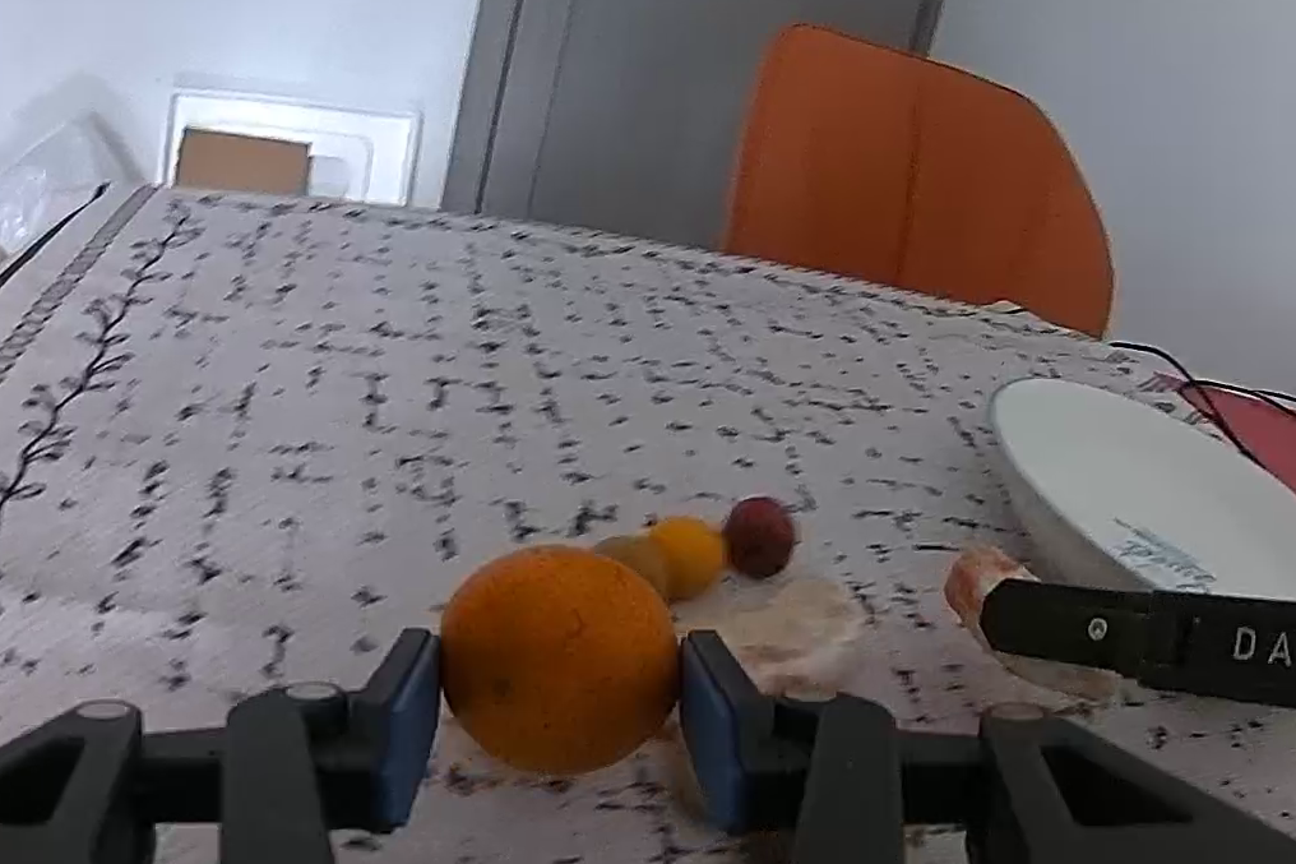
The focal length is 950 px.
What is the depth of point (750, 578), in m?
0.289
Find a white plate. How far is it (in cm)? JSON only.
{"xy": [1123, 498], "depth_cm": 38.1}
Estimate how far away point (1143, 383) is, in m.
0.549
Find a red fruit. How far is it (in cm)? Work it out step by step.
Position in the image: (762, 527)
Edge pixels: (759, 497), (759, 578)
Apparent size = 578 − 497 = 81 px
Actual size ≈ 2.5 cm
Distance = focal length × actual size / apparent size = 950 × 2.5 / 81 = 29.3 cm
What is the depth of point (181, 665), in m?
0.204
